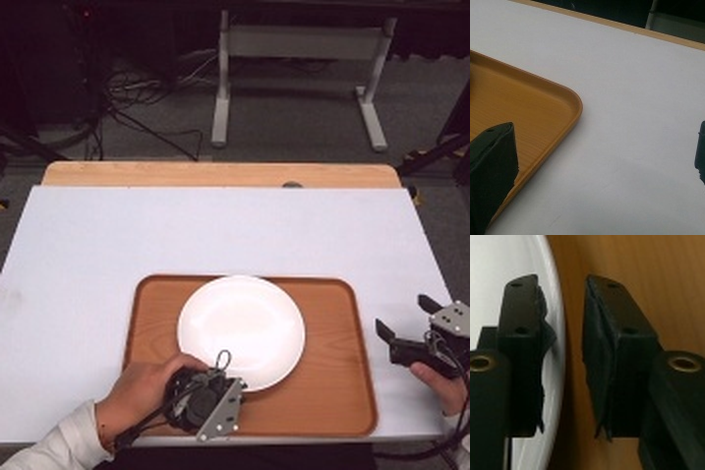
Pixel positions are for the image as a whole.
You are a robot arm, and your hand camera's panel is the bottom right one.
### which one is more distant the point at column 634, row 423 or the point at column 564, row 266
The point at column 564, row 266

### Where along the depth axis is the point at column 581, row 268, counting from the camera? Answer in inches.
5.1 in

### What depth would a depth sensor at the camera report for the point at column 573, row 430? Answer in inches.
4.8 in

